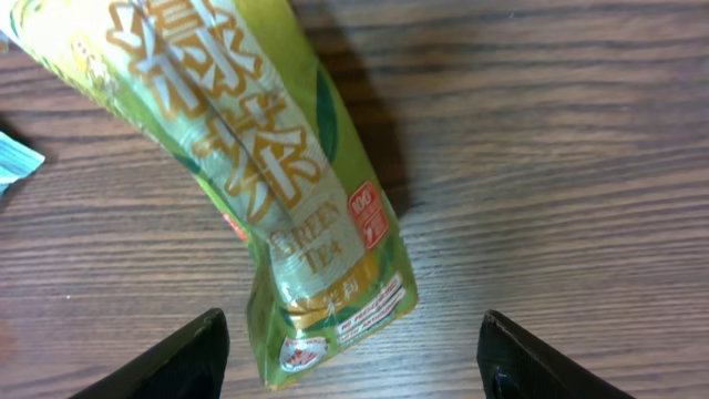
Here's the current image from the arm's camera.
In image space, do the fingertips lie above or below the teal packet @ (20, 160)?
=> The fingertips appear below the teal packet @ (20, 160) in the image.
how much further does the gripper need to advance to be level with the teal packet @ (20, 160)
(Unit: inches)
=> The teal packet @ (20, 160) is 2.0 inches ahead.
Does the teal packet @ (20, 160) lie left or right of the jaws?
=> My answer: left.
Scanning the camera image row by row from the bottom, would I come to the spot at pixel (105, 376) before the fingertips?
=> Yes.
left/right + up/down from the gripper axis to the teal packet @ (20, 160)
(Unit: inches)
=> The gripper should go 4.7 inches to the left and 1.2 inches up.
